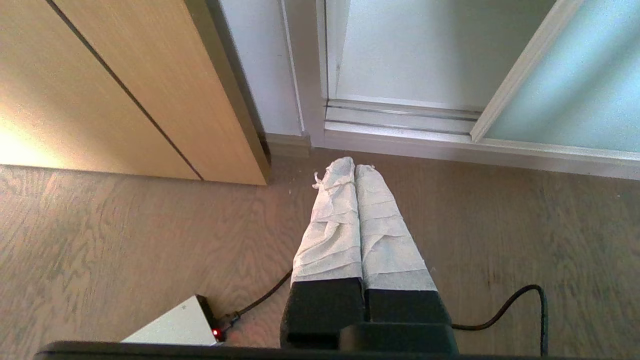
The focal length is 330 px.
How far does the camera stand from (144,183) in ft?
2.56

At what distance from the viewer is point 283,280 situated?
666 millimetres

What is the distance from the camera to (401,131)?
2.389 feet

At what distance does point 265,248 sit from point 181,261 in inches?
7.09

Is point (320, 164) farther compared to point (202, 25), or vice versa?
point (320, 164)

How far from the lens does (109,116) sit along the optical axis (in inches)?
21.80

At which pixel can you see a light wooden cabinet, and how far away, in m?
(100, 85), 0.479 m

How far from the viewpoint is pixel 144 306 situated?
64.9 centimetres

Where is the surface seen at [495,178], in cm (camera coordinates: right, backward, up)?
(40.3, -74.7, 1.6)

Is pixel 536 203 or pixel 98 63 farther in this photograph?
pixel 536 203

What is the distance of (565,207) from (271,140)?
68.5cm

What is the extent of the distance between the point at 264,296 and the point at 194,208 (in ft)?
0.86

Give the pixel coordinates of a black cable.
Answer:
(512,299)

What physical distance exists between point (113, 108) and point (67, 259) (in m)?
0.39

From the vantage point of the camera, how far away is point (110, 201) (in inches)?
29.97

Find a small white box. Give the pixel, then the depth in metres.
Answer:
(175, 327), 0.577 metres

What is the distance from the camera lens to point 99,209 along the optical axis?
75.1 centimetres

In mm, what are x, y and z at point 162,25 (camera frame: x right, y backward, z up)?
(-182, -371, 183)

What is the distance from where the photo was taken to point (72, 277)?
2.215ft

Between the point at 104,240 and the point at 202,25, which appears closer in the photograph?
the point at 202,25
